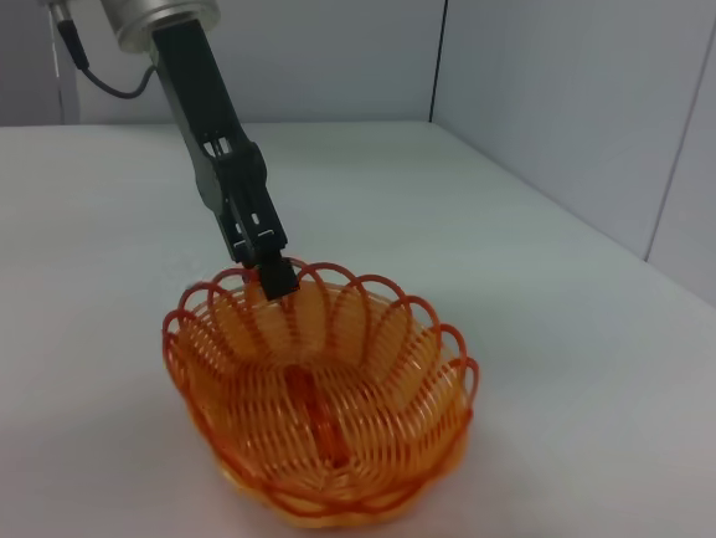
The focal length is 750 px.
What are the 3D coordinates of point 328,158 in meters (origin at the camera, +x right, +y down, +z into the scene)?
(-0.028, -0.106, 0.719)

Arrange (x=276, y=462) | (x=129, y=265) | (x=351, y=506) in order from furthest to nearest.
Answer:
(x=129, y=265)
(x=276, y=462)
(x=351, y=506)

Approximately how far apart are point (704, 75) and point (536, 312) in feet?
0.617

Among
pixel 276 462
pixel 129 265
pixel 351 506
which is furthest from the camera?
pixel 129 265

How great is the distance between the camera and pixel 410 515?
1.017 ft

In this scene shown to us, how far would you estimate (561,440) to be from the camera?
36.2 centimetres

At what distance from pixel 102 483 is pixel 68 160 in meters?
0.410

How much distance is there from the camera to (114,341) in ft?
1.338

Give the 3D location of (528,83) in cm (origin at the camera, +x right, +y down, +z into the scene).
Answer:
(15.1, -16.4, 67.0)

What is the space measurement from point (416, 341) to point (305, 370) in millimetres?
55

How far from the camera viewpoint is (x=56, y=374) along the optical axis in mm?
377

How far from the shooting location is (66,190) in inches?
23.25

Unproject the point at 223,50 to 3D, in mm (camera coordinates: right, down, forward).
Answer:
(-133, -218, 756)

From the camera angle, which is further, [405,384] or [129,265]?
[129,265]

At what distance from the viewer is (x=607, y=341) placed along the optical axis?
0.451 m

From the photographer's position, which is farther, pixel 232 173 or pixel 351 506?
pixel 232 173

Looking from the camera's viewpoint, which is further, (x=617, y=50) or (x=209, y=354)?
(x=617, y=50)

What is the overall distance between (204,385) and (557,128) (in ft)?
1.383

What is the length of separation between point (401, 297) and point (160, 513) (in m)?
0.148

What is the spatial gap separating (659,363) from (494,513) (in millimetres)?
172

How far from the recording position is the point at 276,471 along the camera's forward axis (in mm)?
302

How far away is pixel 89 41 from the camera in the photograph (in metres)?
0.714

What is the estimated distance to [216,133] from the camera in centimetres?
32.1
